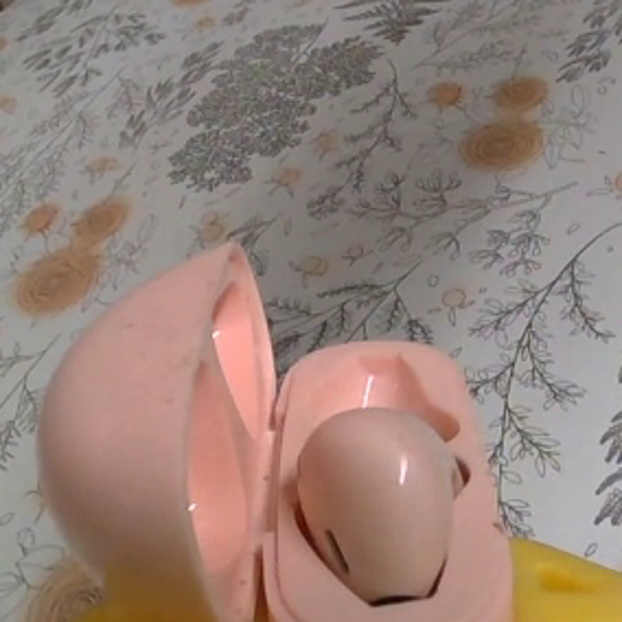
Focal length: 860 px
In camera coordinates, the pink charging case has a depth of 6.6 cm.
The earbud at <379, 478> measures 1.3 cm across.
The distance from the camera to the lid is 6.9 cm.
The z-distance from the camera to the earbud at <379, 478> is 6.9 cm.
